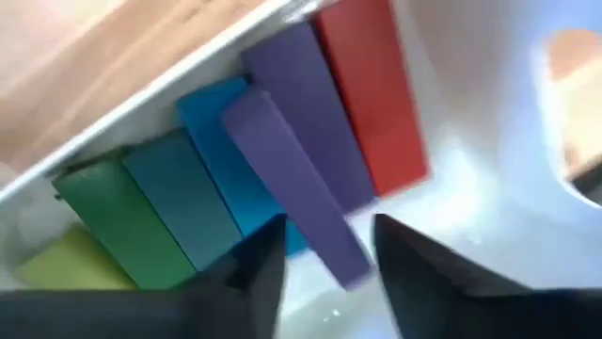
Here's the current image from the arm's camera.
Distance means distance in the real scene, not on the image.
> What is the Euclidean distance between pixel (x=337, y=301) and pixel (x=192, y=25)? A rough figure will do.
About 16 cm.
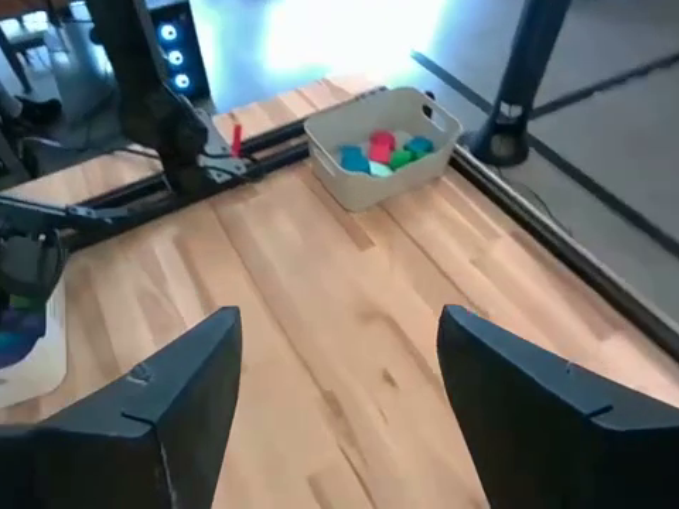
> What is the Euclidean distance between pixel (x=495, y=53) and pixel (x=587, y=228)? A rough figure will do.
About 128 cm.
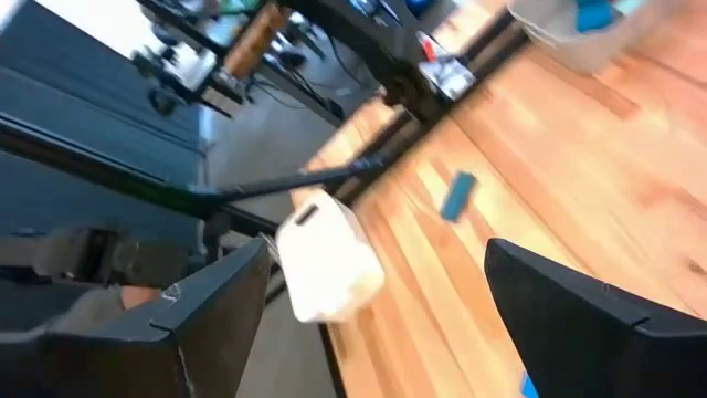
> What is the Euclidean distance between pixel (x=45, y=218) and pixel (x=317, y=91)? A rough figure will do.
About 190 cm.
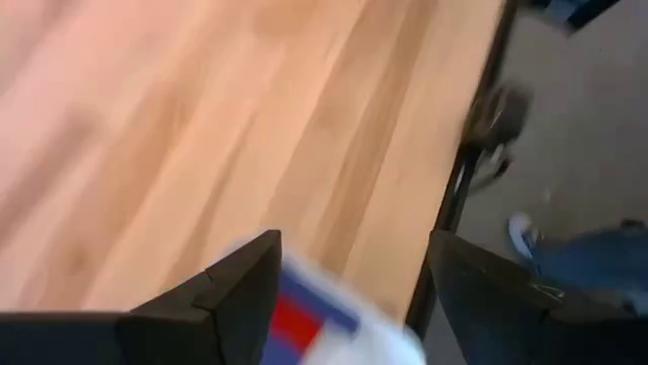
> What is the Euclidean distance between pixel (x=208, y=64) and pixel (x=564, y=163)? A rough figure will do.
About 37 cm.
